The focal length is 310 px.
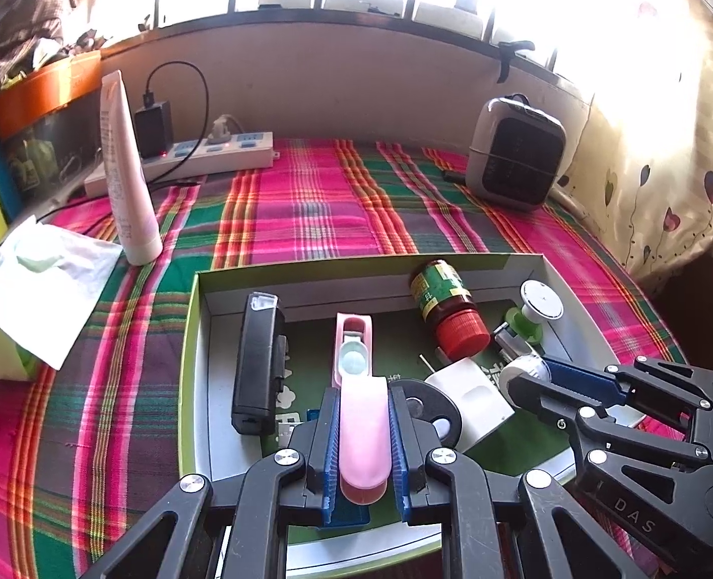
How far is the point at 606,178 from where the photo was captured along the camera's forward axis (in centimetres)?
42.8

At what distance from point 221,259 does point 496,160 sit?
304mm

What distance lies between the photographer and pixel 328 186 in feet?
1.037

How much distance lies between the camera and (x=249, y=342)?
0.133 meters

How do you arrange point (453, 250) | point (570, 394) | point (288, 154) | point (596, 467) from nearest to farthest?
point (596, 467) < point (570, 394) < point (453, 250) < point (288, 154)

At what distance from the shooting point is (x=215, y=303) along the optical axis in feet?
0.542

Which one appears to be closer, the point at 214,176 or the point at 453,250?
the point at 453,250

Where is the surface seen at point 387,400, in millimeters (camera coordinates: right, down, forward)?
(11, 40, 106)

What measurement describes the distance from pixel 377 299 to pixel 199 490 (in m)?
0.149

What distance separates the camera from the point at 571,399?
11.0cm

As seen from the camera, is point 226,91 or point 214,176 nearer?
point 214,176

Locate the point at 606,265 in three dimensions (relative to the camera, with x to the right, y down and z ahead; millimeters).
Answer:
(327, -40, 310)

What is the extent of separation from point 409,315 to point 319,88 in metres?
0.414

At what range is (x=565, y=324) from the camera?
19.0cm

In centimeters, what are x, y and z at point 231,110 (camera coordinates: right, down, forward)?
(-20.2, -29.6, 41.8)

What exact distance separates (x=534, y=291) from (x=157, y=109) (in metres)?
0.415

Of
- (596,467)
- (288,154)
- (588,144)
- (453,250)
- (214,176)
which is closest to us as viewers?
(596,467)

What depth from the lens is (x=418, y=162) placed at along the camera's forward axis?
41.6cm

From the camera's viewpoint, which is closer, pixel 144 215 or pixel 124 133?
pixel 124 133

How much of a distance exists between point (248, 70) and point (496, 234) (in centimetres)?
43.5

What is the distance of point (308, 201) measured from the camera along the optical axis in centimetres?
28.6

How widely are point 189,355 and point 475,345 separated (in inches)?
5.60

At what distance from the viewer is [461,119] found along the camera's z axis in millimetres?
460
